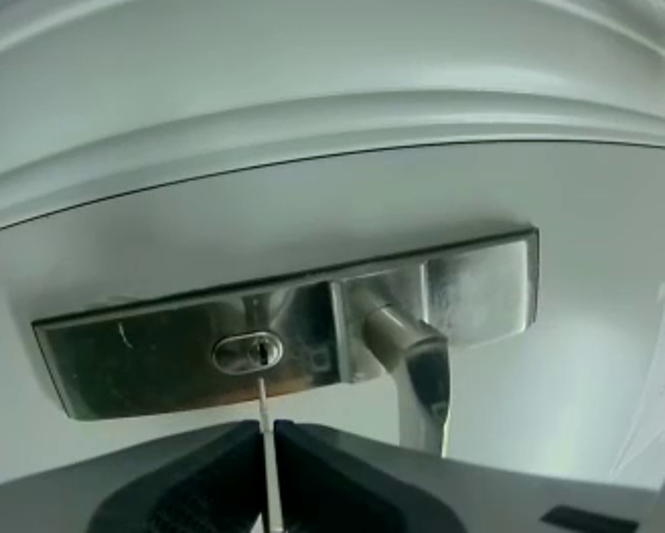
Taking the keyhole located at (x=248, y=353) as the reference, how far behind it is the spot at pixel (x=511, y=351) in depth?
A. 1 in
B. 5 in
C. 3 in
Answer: C
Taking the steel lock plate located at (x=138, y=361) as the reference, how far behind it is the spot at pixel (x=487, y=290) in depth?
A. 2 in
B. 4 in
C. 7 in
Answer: A
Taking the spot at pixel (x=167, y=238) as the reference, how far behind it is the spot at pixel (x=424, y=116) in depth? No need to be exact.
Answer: 1 in.
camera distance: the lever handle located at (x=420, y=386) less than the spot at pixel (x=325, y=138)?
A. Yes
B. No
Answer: A
